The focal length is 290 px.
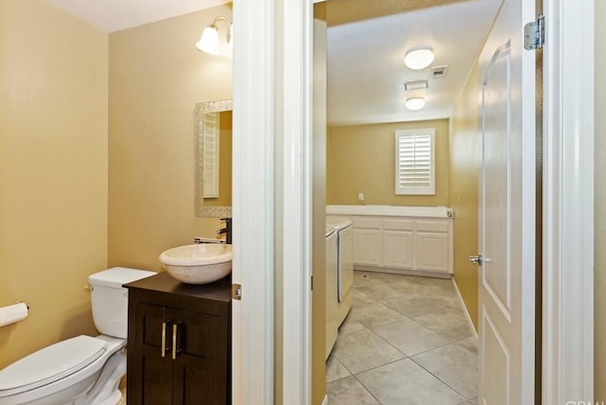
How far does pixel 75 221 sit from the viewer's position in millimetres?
1968

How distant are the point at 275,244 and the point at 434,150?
412 centimetres

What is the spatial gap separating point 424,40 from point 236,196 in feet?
6.22

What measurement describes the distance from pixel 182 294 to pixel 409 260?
3706 mm

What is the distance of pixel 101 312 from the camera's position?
1807 mm

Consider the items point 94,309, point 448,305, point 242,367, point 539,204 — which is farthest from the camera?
point 448,305

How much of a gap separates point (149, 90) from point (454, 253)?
3863mm

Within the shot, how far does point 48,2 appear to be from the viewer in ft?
5.85

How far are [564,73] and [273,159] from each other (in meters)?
0.86

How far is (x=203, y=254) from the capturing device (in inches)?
59.7

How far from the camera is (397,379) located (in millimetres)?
1941

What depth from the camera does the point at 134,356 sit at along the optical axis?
51.1 inches

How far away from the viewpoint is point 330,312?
2.10 meters

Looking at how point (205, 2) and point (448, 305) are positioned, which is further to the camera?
point (448, 305)

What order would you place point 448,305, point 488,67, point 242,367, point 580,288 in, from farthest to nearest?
point 448,305, point 488,67, point 242,367, point 580,288

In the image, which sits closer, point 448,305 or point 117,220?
point 117,220

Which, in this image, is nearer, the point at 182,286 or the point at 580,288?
the point at 580,288

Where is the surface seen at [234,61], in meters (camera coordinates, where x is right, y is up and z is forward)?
(-0.24, 0.50, 1.01)

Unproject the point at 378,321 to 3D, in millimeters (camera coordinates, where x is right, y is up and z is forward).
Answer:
(752, -1175, 2806)

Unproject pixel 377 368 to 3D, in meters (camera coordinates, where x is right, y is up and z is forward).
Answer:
(0.55, -1.21, 2.06)

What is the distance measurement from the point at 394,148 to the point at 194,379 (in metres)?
4.32

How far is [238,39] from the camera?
3.31 feet

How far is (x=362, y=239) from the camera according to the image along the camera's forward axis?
4.50m
